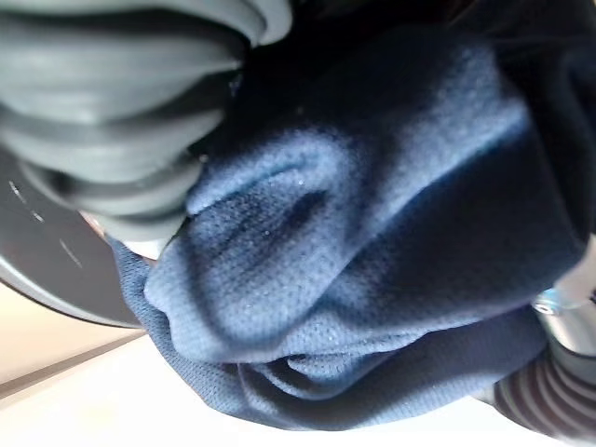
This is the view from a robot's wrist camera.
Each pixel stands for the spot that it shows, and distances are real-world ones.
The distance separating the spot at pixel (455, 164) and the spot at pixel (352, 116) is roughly 3 cm.
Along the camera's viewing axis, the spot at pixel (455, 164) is 7 cm out.
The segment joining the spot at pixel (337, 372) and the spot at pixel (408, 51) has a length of 8 cm.
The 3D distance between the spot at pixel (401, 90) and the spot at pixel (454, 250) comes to 4 cm.
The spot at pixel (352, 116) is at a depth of 7 cm.
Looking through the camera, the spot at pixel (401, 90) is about 7 cm away.
